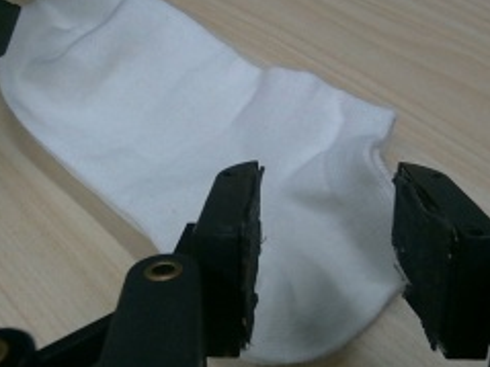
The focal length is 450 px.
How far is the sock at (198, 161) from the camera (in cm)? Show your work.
Real size ≈ 7.8 cm
Edges: (133, 224), (294, 72)
Apparent size = sqrt((294 - 133)^2 + (224 - 72)^2) = 221 px
Depth = focal length * real size / apparent size = 450 * 7.8 / 221 = 15.9 cm
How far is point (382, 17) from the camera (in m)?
0.212
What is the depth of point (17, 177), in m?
0.160
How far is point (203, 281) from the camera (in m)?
0.071
